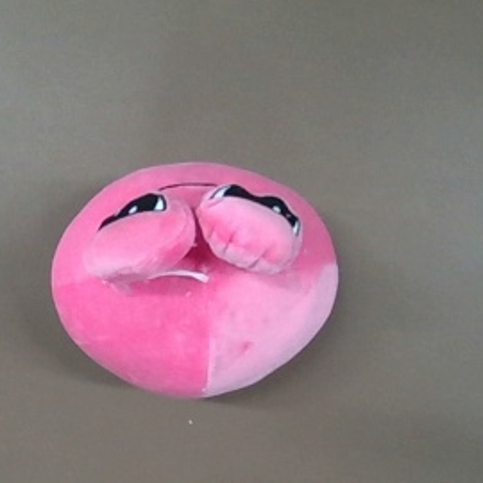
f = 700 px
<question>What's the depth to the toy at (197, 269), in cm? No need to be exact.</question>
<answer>approx. 39 cm</answer>
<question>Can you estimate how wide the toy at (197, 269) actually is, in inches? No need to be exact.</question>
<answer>approx. 7 in</answer>
